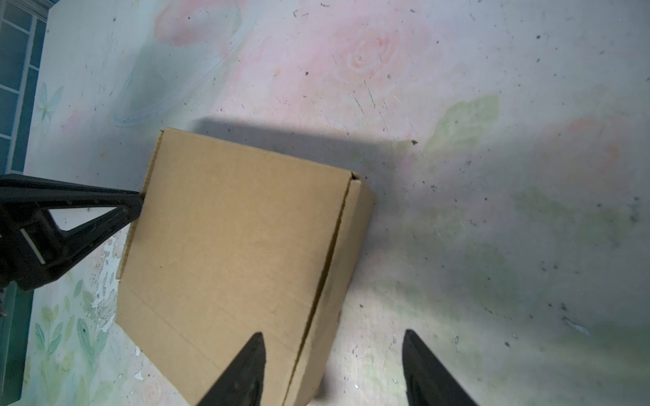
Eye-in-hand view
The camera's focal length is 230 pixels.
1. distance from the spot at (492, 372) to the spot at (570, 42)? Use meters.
0.188 m
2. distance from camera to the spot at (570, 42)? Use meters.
0.136 m
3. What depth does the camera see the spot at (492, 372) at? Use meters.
0.133 m
